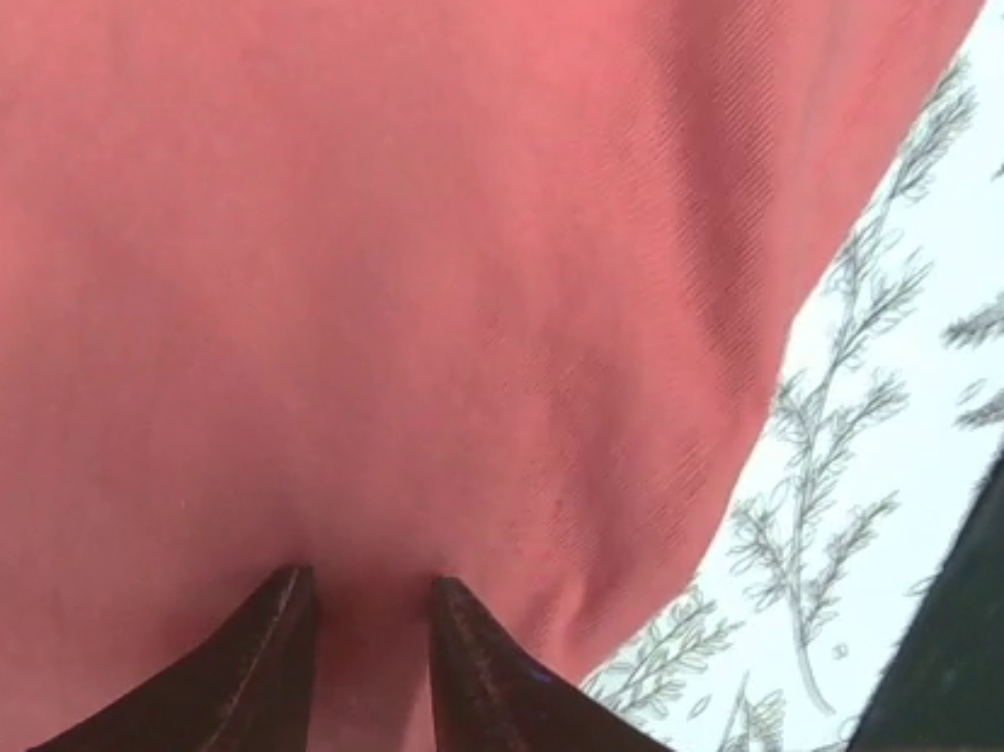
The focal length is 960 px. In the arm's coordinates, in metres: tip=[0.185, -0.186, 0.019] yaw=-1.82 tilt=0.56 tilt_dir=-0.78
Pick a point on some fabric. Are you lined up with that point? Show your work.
Fabric: at (226, 204)
Going straight down, the gripper lands at: (359, 581)
Gap right in the image ≈ -0.017 m
Gap up in the image ≈ 0.060 m
Image right, in the arm's axes = (cos(yaw), sin(yaw)) = (cos(-1.82), sin(-1.82)) = (-0.247, -0.969)
Image up, in the arm's axes = (-sin(yaw), cos(yaw)) = (0.969, -0.247)
Move = gap right * image right + gap up * image up = -0.017 * (-0.247, -0.969) + 0.060 * (0.969, -0.247) = (0.062, 0.002) m
New position = tip + move = (0.185, -0.186) + (0.062, 0.002) = (0.247, -0.184) m
Length of the move = sqrt(0.062^2 + 0.002^2) = 0.062 m
Lined up (within 0.02 m)? 0.062 >= 0.02, so no
